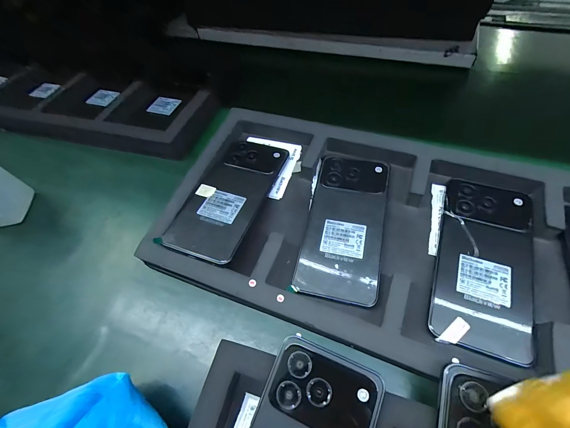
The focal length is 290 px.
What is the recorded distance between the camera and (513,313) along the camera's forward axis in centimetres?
23.4

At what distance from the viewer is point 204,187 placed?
0.315 metres

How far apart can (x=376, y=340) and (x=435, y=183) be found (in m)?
0.182

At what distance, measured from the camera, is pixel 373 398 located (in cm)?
19.3

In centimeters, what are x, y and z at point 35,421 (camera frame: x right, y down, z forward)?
(-16.3, 13.5, 19.0)

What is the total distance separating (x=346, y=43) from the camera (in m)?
0.468

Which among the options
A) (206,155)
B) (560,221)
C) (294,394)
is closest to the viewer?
(294,394)

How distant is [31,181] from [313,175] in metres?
0.357

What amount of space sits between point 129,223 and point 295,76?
0.350 meters

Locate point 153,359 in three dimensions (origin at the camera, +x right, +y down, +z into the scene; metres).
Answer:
(-0.117, 0.130, 0.259)

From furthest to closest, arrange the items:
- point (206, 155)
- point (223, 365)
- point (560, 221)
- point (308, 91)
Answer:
point (308, 91) → point (206, 155) → point (560, 221) → point (223, 365)

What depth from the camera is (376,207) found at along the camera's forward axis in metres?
0.295

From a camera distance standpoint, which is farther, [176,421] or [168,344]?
[168,344]

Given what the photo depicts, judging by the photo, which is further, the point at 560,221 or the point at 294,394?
the point at 560,221

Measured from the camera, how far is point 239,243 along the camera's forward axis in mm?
276

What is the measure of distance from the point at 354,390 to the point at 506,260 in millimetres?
176

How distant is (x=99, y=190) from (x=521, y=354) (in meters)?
0.454

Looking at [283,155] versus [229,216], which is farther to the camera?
[283,155]

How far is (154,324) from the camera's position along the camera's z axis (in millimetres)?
279

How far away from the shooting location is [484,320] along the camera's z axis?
23.4cm

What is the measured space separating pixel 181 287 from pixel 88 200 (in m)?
0.176

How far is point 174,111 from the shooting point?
41.4cm

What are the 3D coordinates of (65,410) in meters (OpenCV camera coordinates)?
(-0.144, 0.129, 0.191)
